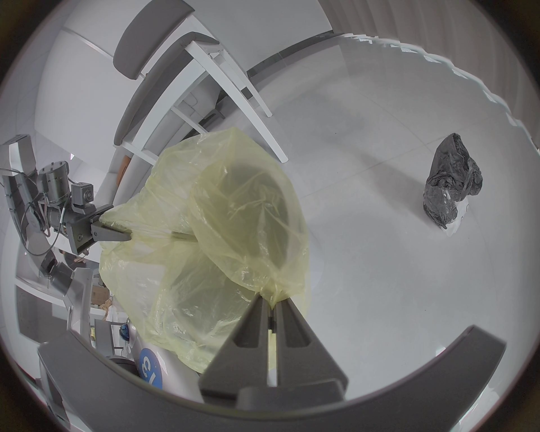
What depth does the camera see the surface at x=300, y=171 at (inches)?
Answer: 17.1in.
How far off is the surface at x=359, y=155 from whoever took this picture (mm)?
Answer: The surface at x=359, y=155 sits about 346mm away.
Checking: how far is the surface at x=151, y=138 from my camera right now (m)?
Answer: The camera is 0.960m from the surface at x=151, y=138.
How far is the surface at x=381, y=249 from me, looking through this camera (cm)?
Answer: Around 25.2cm.
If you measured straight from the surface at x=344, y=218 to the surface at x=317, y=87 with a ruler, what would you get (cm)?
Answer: Around 70.7cm.
